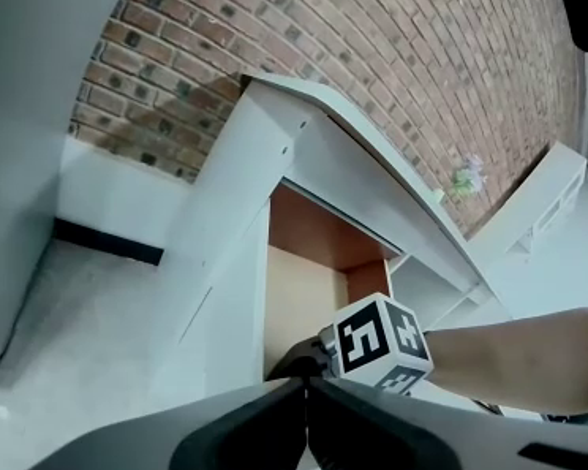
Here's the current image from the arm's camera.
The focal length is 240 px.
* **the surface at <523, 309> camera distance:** 1.79 metres
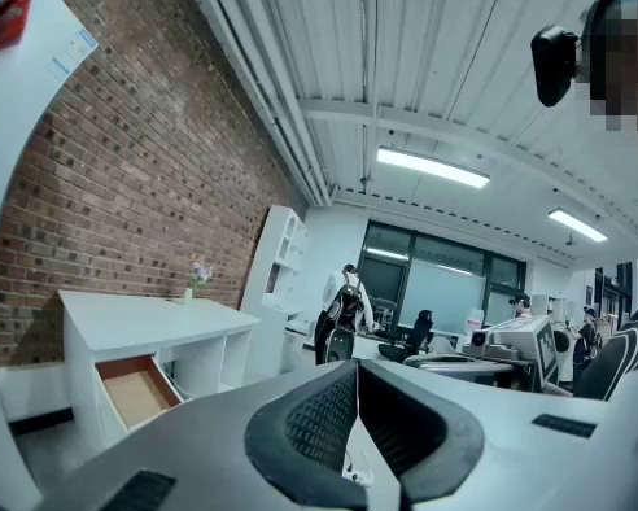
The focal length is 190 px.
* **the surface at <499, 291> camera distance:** 3.04 metres
